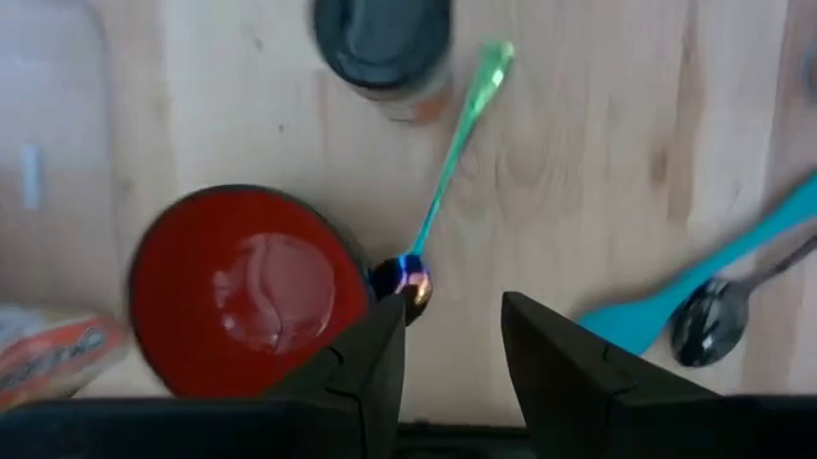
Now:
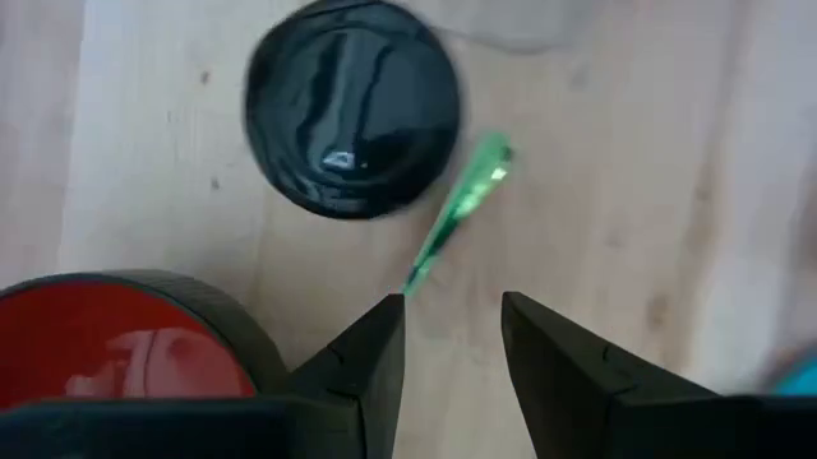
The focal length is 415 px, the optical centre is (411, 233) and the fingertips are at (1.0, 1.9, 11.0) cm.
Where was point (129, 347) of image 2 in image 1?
[251, 248]
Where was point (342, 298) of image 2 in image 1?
[394, 201]
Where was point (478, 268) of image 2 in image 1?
[499, 155]
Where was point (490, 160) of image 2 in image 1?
[491, 66]
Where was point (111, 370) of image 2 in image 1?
[240, 267]
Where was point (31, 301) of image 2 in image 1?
[183, 213]
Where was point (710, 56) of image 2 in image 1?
out of view
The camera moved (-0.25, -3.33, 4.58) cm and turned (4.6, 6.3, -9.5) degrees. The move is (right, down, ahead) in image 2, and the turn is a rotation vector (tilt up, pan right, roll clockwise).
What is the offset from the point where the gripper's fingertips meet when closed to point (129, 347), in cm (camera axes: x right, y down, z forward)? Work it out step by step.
In image 1: (251, 248)
Lens distortion: small
With the camera's turn undone = (251, 248) rotated by (-4.6, -6.3, 9.5) degrees = (192, 251)
Shift in y = 251 - 347 = -96 px
Pixels from centre = 251 - 233 = 18 px
Depth = (focal length · move down - pixels from centre · move ahead) / shift = (415 · (-3.33) - 18 · 4.58) / (-96) = (-1381.95 - 82.44) / (-96) = -1464.39 / (-96) = 15.3 cm
Right of the camera ≈ -10.6 cm
Down from the camera ≈ 4.2 cm
Offset = (right, down, depth) - fingertips = (-10.6, 4.2, 15.3) - (1.0, 1.9, 11.0) = (-11.6, 2.3, 4.3) cm
Would closing now pinch that exact spot? no
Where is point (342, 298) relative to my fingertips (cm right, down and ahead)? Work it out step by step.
In image 1: (394, 201)
Lens distortion: small
With the camera's turn undone = (394, 201) rotated by (-4.6, -6.3, 9.5) degrees = (351, 228)
Shift in y = 228 - 298 = -70 px
Pixels from centre = 228 - 233 = -5 px
Depth = (focal length · move down - pixels from centre · move ahead) / shift = (415 · (-3.33) - (-5) · 4.58) / (-70) = (-1381.95 - (-22.9)) / (-70) = -1359.05 / (-70) = 19.4 cm
Right of the camera = (x - centre x) · depth / focal length = (342 - 411) · 19.4 / 415 = -3.2 cm
Down from the camera = (y - centre y) · depth / focal length = (298 - 233) · 19.4 / 415 = 3.0 cm
Offset = (right, down, depth) - fingertips = (-3.2, 3.0, 19.4) - (1.0, 1.9, 11.0) = (-4.2, 1.1, 8.4) cm
Would closing now pinch that exact spot? no
